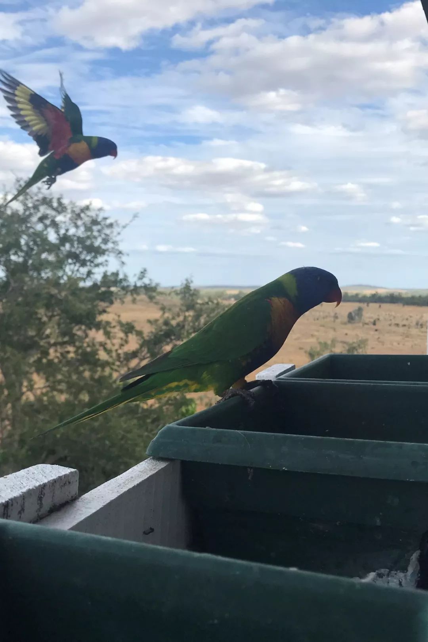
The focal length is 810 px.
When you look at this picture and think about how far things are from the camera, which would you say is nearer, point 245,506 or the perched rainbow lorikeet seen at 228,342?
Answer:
point 245,506
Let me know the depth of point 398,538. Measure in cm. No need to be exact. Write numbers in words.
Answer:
forty-four centimetres
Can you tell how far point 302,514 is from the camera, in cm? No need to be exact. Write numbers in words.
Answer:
forty-five centimetres
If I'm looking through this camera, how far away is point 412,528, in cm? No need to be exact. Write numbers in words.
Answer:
forty-four centimetres
